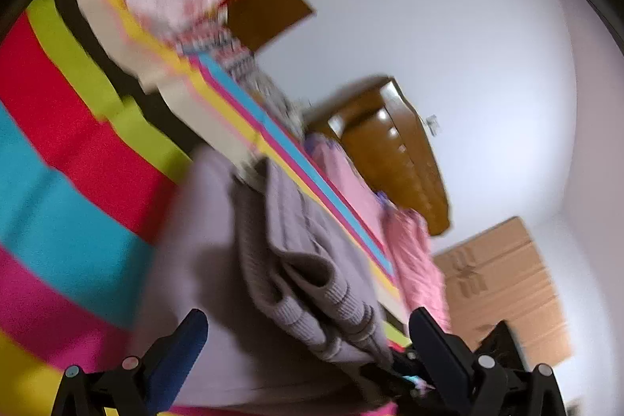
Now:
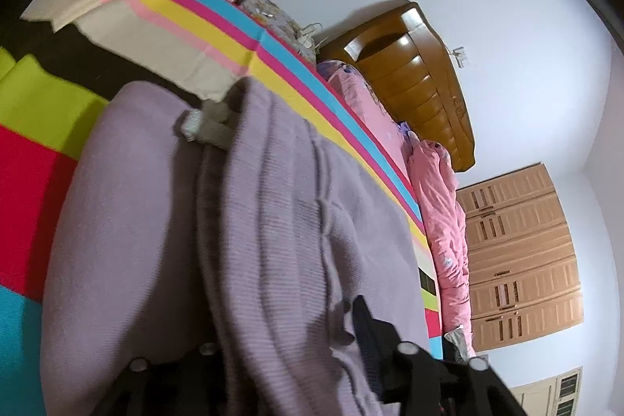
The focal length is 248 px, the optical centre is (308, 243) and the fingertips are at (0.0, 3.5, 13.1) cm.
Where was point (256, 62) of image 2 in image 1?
[261, 140]
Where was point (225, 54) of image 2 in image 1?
[241, 133]
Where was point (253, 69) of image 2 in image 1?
[260, 146]
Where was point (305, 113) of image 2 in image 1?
[296, 180]
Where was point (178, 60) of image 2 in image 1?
[216, 133]
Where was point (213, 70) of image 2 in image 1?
[236, 144]
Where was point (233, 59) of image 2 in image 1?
[246, 137]
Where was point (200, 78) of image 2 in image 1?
[229, 149]
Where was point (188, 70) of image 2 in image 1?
[222, 141]
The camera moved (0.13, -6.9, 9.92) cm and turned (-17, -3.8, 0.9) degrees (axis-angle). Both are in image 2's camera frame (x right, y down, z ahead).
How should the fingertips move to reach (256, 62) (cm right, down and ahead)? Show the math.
Match in image 1: (261, 140)
Lens distortion: too large to triangulate
Depth: about 22.3 cm
Right of the camera: about -5.9 cm
Down from the camera: about -20.8 cm
Offset = (right, down, depth) - fingertips = (-5.9, -20.8, 22.3) - (0.0, 3.5, 13.1) = (-5.9, -24.3, 9.2) cm
Would the fingertips close on that exact spot? no
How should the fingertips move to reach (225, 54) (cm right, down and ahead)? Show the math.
Match in image 1: (241, 133)
Lens distortion: too large to triangulate
Depth: about 18.5 cm
Right of the camera: about -8.4 cm
Down from the camera: about -19.1 cm
Offset = (right, down, depth) - fingertips = (-8.4, -19.1, 18.5) - (0.0, 3.5, 13.1) = (-8.4, -22.6, 5.4) cm
Would the fingertips close on that exact spot? no
